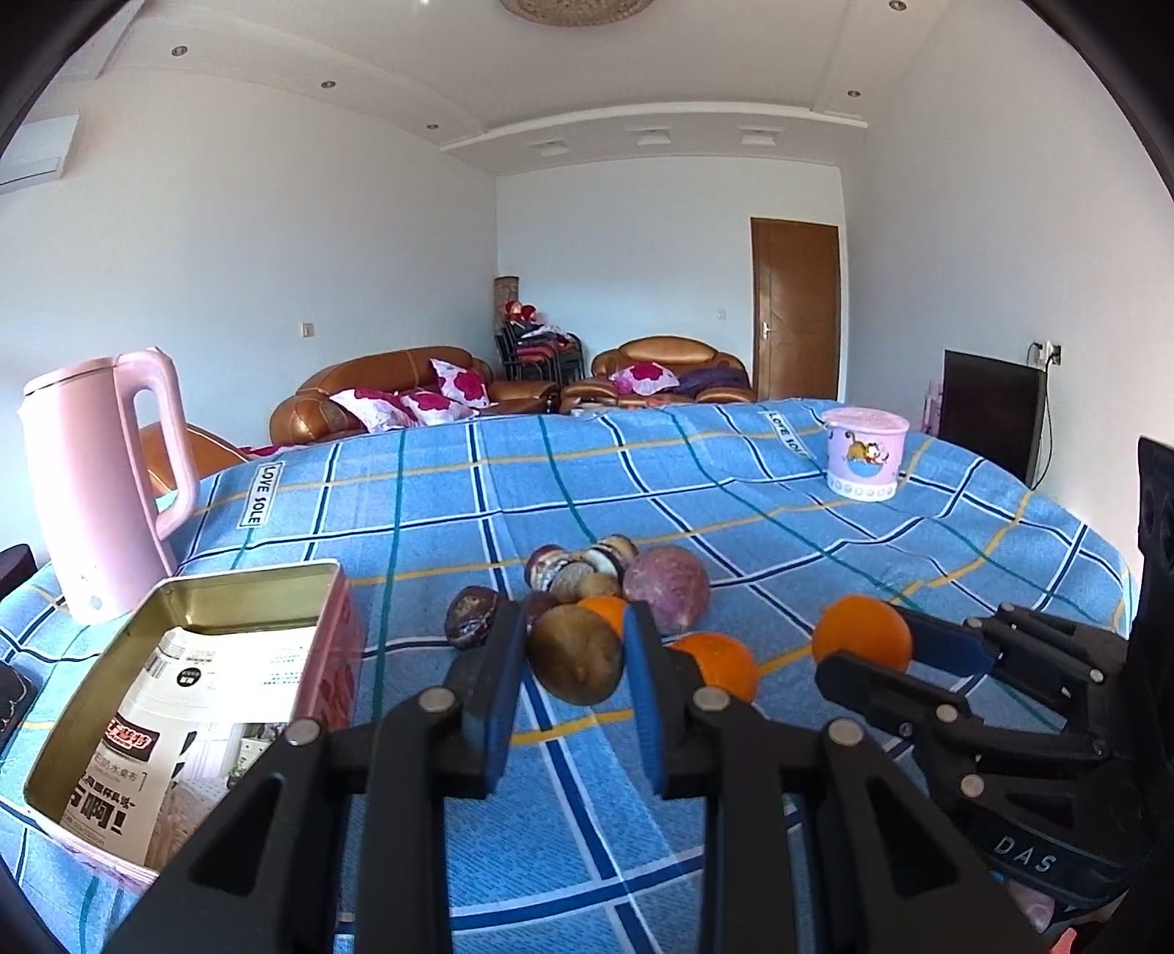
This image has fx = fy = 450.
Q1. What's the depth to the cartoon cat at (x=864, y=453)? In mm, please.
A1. ~389 mm

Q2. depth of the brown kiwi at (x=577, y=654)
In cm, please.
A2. ~11.1 cm

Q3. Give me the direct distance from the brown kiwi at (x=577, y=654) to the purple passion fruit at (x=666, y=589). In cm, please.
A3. ~11.9 cm

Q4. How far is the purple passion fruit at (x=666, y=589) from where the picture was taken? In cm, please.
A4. ~22.1 cm

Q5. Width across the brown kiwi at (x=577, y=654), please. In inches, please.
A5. ~1.1 in

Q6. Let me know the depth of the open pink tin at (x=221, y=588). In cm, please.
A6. ~21.8 cm

